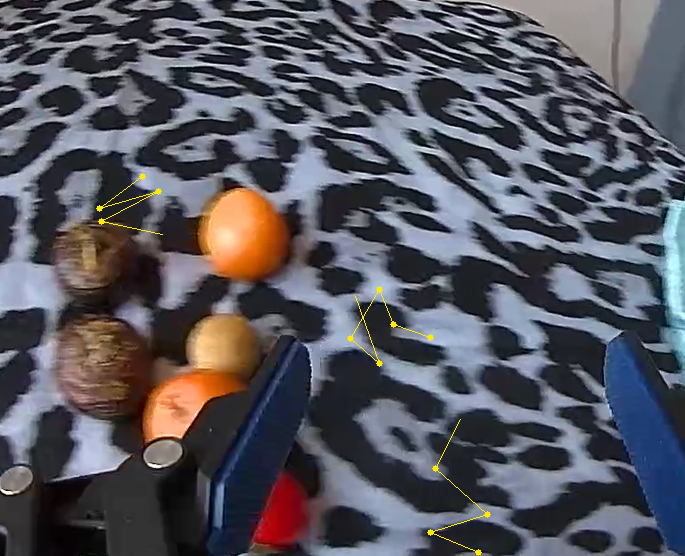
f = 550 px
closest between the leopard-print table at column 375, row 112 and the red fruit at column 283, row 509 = red fruit
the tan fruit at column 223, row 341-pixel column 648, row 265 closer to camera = tan fruit at column 223, row 341
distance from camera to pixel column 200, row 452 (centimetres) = 8.4
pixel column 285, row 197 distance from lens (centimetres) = 28.0
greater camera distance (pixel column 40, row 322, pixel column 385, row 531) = pixel column 40, row 322
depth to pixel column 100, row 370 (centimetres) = 18.4
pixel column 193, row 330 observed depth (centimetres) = 22.4
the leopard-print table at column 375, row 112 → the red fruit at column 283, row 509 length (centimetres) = 25.8
